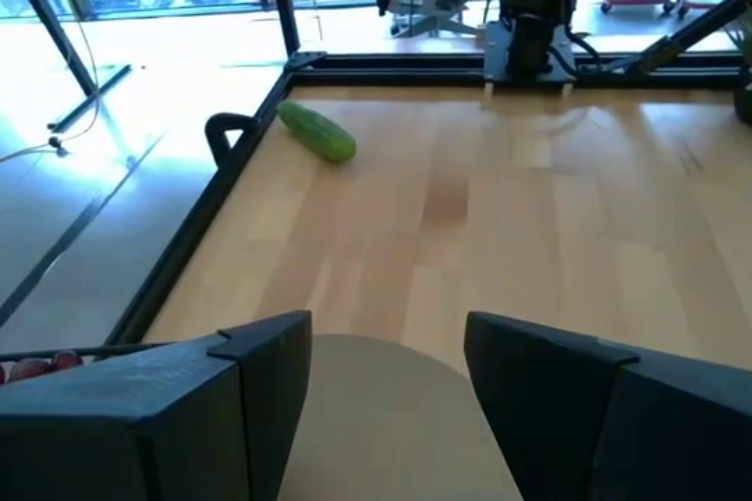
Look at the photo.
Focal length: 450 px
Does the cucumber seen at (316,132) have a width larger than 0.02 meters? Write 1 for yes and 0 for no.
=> 1
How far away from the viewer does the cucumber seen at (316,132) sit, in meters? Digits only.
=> 0.596
